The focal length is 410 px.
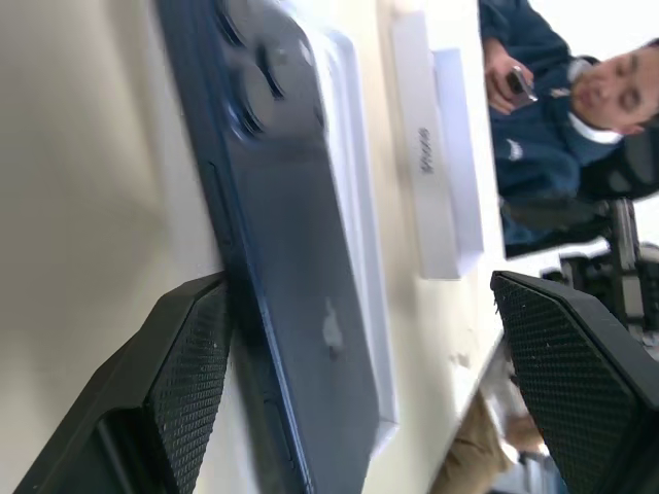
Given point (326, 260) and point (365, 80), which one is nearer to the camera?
point (326, 260)

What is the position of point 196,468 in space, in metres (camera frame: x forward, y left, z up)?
(0.073, 0.024, -0.041)

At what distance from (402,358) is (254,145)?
0.18 m

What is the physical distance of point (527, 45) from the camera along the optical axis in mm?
939

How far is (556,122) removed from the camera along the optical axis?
0.92 metres

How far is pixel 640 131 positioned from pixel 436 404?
0.94 m

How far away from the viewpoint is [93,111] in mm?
101

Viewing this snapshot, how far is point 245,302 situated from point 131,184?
4.3 cm

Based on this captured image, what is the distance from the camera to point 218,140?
101 millimetres

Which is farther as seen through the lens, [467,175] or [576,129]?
[576,129]

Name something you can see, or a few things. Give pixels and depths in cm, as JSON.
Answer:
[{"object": "person", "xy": [556, 102], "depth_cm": 91.6}]

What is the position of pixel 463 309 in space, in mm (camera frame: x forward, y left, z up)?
(369, -123, -56)

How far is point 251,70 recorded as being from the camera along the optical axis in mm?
110

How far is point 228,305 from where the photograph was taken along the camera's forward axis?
0.10 metres

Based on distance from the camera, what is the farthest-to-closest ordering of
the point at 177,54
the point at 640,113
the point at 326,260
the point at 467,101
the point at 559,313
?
the point at 640,113
the point at 467,101
the point at 326,260
the point at 177,54
the point at 559,313

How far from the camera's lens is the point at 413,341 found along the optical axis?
0.27m

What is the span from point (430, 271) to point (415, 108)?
11.4 cm

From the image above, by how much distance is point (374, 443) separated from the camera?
170mm
